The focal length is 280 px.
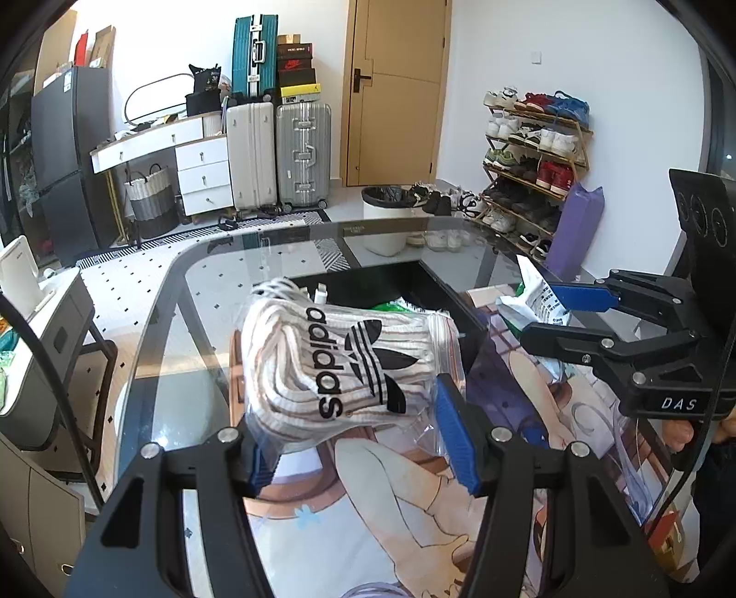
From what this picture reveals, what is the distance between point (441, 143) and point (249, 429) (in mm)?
2684

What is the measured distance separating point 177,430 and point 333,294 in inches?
7.92

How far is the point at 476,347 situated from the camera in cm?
22.0

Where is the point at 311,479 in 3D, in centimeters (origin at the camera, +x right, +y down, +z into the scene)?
(-4.0, 12.6, 17.5)

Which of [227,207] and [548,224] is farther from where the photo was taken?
[227,207]

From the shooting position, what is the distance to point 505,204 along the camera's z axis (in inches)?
58.30

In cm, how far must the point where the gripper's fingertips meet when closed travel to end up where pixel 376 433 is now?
10.4

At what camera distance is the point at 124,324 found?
83.5 centimetres

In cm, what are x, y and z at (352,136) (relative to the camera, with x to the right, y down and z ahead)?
(-10.8, -134.4, 195.1)

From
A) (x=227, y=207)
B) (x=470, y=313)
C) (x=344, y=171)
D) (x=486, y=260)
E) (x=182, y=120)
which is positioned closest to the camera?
(x=470, y=313)

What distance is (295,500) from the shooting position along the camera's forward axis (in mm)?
160

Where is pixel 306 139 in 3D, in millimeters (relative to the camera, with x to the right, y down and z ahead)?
(-357, -998, 1459)

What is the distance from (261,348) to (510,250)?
1.848 feet

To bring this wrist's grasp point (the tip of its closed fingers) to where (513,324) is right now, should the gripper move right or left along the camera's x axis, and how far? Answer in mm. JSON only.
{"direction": "right", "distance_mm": 80}

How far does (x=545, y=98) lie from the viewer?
96.3 cm

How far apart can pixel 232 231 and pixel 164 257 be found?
1.440 feet

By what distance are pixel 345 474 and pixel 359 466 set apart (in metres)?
0.012

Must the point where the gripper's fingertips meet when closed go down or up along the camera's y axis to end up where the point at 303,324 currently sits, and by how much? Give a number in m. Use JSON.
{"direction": "up", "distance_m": 0.028}

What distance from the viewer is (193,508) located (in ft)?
0.412

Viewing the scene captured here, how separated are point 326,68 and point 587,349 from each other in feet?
7.529

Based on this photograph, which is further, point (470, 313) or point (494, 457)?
point (470, 313)

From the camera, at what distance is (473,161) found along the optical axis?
1903mm

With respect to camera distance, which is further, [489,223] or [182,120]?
[489,223]

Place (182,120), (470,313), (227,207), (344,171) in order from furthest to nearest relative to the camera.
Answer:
(344,171) → (227,207) → (182,120) → (470,313)

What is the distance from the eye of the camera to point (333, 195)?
2026 mm

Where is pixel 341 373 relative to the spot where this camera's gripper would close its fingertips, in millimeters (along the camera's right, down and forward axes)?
(-8, -12, -36)

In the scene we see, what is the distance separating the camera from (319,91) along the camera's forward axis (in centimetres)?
137.5
